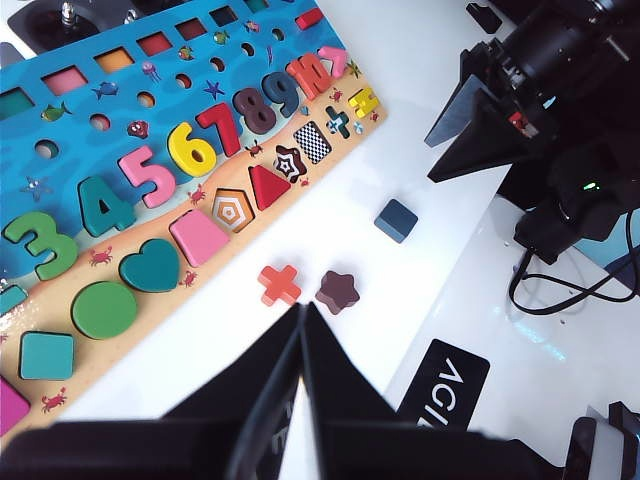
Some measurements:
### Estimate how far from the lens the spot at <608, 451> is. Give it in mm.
Looks like 347 mm.

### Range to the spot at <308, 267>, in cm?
Around 42.1 cm.

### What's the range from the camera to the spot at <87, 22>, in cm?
I'd estimate 36.8 cm.

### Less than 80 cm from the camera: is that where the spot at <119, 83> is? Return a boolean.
True

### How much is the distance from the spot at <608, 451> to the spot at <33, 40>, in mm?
Estimated: 537 mm.

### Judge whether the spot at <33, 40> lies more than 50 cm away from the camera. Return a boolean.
False

